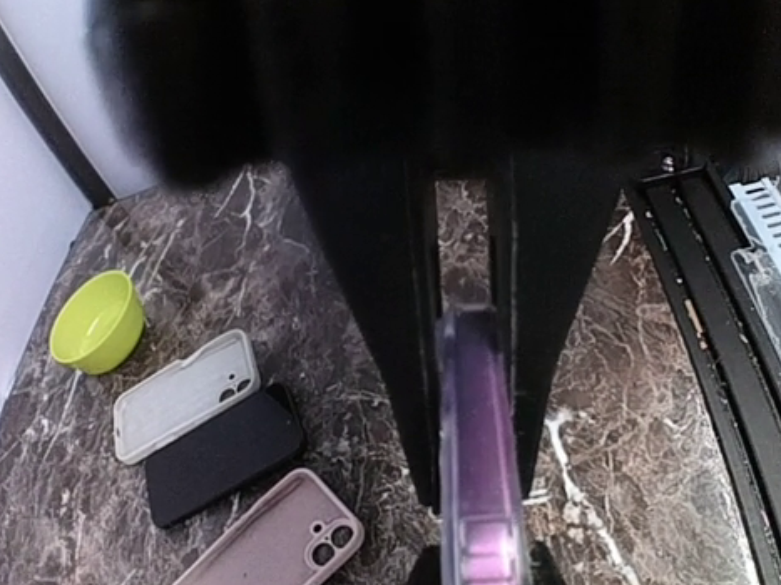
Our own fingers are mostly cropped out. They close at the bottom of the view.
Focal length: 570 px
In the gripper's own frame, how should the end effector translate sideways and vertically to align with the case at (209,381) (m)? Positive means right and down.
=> -0.226, 0.184
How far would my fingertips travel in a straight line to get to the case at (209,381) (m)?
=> 0.418
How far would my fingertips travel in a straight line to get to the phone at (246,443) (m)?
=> 0.353
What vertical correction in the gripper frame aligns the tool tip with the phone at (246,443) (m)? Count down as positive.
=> 0.195
